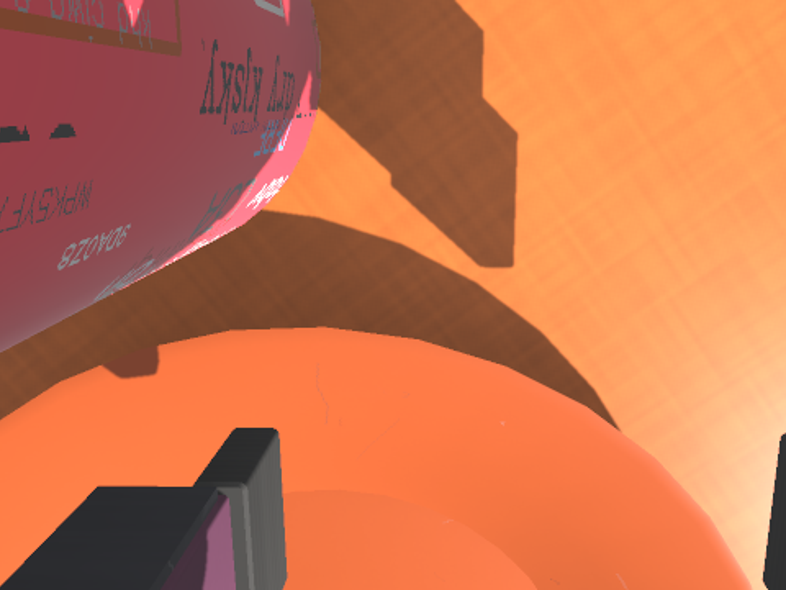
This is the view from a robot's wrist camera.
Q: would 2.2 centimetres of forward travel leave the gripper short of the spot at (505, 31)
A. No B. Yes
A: B
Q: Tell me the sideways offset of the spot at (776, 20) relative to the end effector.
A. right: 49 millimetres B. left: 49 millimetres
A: A
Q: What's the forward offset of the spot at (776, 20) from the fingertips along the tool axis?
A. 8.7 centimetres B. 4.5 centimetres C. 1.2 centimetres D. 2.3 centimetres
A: B
